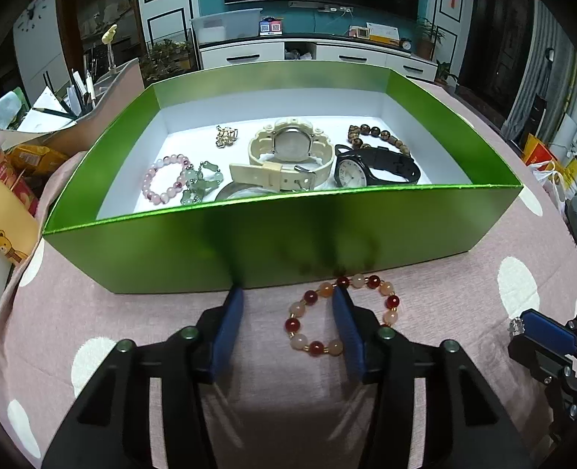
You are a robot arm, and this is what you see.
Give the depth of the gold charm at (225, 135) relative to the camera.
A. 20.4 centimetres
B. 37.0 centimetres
A
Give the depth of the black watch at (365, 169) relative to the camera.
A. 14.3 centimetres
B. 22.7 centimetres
A
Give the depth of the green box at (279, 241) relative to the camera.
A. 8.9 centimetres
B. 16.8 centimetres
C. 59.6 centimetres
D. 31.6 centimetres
A
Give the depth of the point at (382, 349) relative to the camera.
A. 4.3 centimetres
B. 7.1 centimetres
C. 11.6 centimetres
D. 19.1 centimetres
B
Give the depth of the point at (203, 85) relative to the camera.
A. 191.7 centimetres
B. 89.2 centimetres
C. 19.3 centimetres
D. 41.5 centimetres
C
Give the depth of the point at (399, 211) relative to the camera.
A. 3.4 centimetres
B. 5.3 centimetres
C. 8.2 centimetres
C
